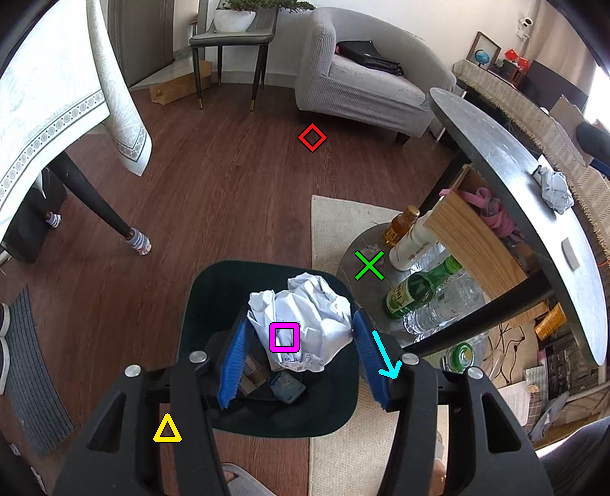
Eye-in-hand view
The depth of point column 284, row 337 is 10 cm.
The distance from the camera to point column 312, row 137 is 100 cm.
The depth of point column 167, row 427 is 36 cm.
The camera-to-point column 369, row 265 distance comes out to 52 cm.
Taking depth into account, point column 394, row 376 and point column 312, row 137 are 110 cm apart.
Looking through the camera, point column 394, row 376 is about 7 cm away.
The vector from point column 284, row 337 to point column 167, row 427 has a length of 54 cm.
